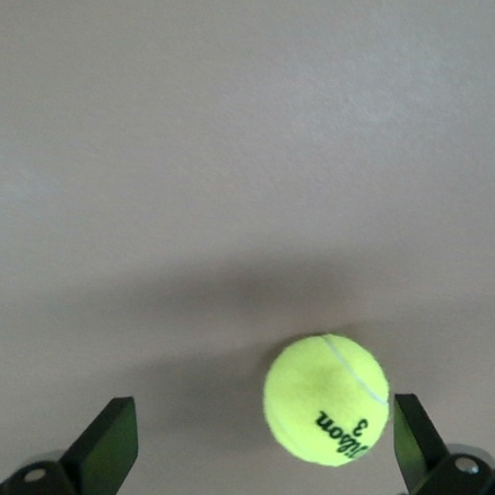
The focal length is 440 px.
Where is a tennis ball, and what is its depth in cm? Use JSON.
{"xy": [326, 387], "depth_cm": 21.9}
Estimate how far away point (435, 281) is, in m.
0.264
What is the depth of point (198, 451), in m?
0.280
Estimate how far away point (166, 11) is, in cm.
24.6
